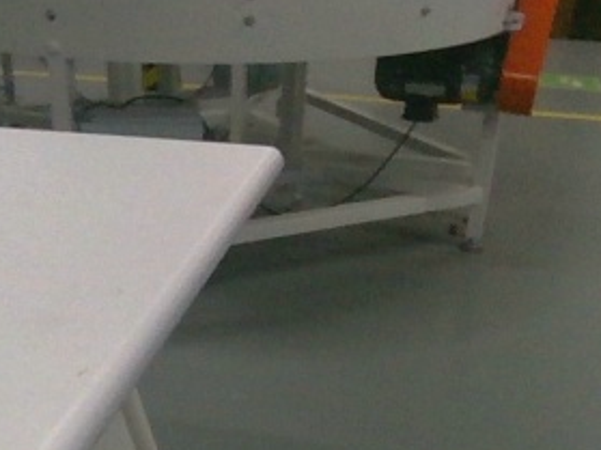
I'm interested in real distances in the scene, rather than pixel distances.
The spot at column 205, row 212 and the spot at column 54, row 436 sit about 268 mm from each other.
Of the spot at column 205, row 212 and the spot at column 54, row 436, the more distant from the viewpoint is the spot at column 205, row 212.
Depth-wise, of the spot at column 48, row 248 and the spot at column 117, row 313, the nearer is the spot at column 117, row 313.
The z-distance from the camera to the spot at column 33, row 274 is 514 mm.
